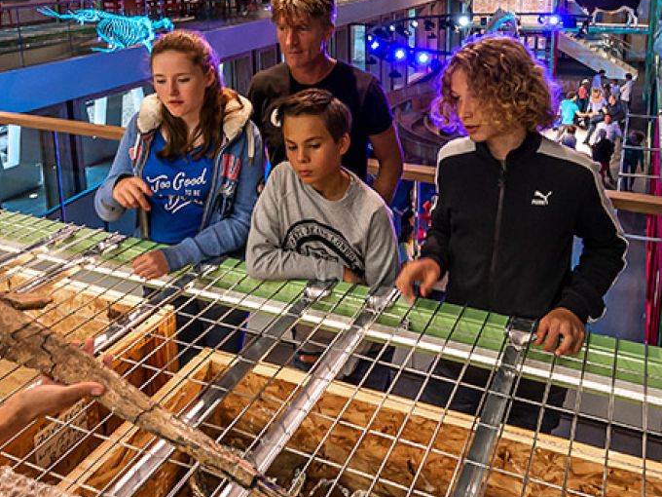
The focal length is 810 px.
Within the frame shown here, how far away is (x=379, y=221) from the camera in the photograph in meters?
1.98

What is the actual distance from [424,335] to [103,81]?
32.9 ft

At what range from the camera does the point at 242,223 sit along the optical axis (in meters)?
2.07

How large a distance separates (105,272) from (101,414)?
12.5 inches

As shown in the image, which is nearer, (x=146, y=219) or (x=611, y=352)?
(x=611, y=352)

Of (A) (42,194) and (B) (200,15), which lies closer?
(A) (42,194)

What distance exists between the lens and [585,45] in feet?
55.5

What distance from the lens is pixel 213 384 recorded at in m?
1.37

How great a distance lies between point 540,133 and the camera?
1980 mm

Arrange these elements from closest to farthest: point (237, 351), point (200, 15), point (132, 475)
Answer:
1. point (132, 475)
2. point (237, 351)
3. point (200, 15)

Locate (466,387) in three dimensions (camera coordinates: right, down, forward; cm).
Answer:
(23, 24, 145)

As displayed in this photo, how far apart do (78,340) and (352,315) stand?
1.78 feet

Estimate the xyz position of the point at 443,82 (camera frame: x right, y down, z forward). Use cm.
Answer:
(26, -39, 197)

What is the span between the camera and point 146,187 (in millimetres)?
2090

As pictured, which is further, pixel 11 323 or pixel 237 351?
pixel 237 351

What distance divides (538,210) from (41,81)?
8.78 meters

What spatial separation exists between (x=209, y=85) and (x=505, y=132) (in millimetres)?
781

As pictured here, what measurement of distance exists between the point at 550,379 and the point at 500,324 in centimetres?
22

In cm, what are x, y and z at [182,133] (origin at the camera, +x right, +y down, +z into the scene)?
(-40, -31, 217)

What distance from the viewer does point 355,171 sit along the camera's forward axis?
245 cm

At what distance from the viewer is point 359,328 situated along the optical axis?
1579mm

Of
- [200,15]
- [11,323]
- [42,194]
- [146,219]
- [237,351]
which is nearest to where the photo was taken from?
[11,323]

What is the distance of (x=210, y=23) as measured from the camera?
1383cm
